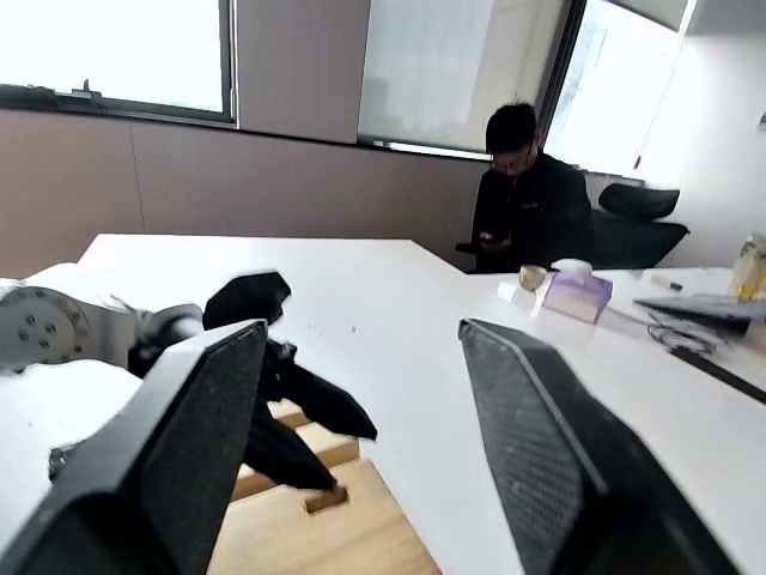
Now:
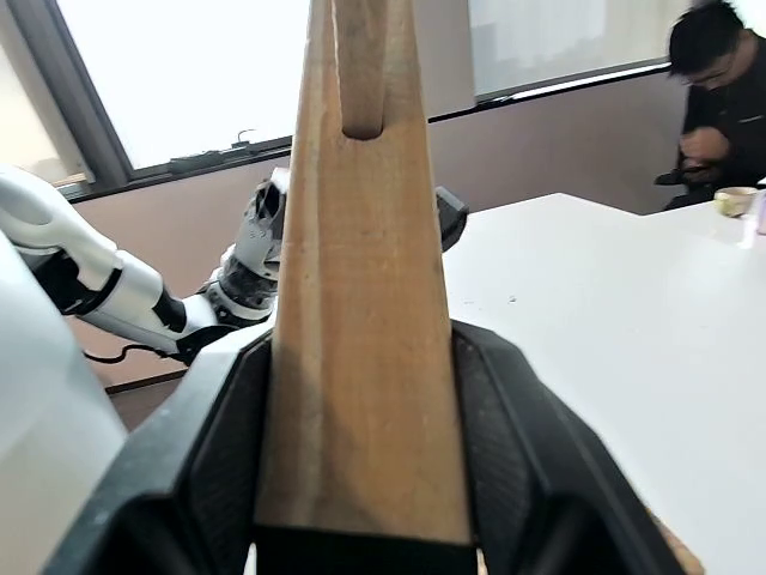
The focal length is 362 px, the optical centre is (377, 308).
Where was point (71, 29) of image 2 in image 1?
out of view
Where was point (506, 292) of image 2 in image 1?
[348, 322]
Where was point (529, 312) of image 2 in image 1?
[363, 342]
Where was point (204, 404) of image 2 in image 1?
on the gripper
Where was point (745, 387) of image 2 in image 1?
hidden
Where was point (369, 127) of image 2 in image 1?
moved
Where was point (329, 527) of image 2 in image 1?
moved
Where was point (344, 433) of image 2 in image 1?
moved
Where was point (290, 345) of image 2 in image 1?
moved
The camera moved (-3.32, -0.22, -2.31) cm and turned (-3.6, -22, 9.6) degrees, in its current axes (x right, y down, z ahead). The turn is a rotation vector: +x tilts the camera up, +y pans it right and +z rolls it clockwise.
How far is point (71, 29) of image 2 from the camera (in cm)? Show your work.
Same point in image 1: out of view, so can't triangulate
Depth ≈ 110.7 cm
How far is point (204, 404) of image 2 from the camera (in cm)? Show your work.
Same point in image 1: it moves with the camera, so can't triangulate
Depth ≈ 6.2 cm
